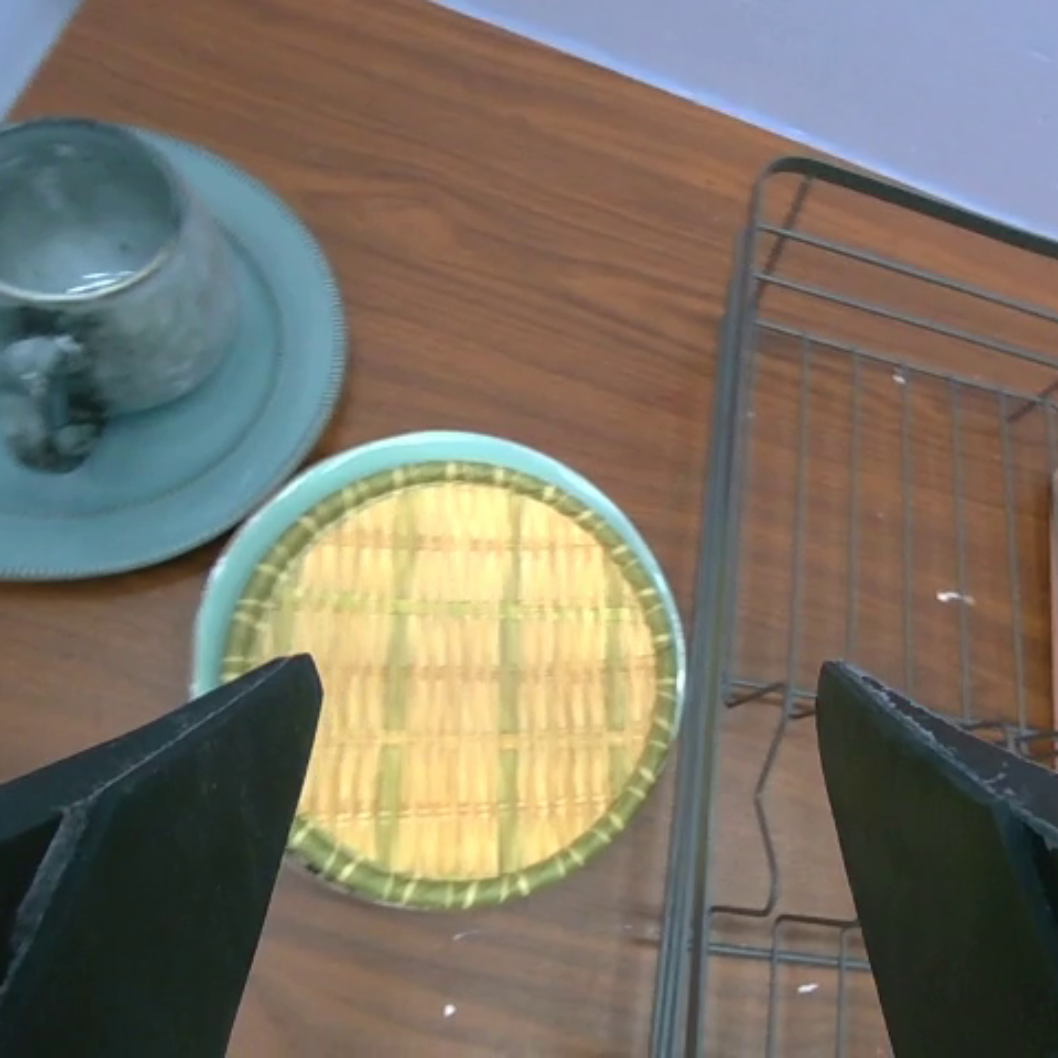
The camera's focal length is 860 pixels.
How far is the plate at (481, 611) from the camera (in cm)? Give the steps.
Actual size ≈ 19.1 cm
Opposite edges: (324, 464), (574, 866)
Size in the image = √((574 - 324)² + (866 - 464)²) = 473 px
Distance from the camera = focal length · actual size / size in the image = 860 · 19.1 / 473 = 34.7 cm
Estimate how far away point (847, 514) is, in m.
0.453
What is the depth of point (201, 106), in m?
0.437
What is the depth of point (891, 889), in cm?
11.0
